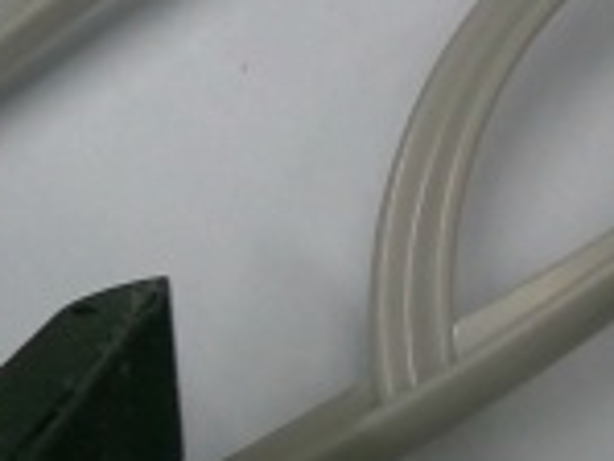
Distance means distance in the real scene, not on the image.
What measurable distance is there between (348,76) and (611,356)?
0.057 m

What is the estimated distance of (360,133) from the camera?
12.8 cm

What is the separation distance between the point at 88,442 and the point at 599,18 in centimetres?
9.4

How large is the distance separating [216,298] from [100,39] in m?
0.052

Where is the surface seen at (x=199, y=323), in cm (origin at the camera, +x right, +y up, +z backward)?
(-1.4, -1.2, -12.0)

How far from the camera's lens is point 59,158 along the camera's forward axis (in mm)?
139

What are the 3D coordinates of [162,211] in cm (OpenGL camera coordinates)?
(-2.0, 0.2, -13.0)

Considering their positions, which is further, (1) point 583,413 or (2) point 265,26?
(2) point 265,26

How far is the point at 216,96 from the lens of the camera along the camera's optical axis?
0.452 feet

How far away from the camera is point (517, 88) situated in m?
0.126

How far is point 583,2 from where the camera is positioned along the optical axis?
0.426 feet

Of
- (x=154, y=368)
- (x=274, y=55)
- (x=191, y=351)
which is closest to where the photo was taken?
(x=154, y=368)

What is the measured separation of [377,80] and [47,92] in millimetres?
52

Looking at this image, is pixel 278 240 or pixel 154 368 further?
pixel 278 240

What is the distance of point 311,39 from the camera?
13.9 centimetres

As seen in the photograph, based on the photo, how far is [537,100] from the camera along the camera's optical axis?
0.124 metres

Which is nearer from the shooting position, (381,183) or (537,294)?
(537,294)

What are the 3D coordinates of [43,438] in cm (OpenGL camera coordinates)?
(-1.9, -1.5, -6.7)

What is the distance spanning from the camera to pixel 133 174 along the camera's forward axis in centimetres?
13.4

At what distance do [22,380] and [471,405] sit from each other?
47 millimetres

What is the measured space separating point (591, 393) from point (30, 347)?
62 mm

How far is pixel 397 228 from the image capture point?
105 millimetres

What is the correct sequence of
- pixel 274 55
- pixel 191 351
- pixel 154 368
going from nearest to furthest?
pixel 154 368, pixel 191 351, pixel 274 55
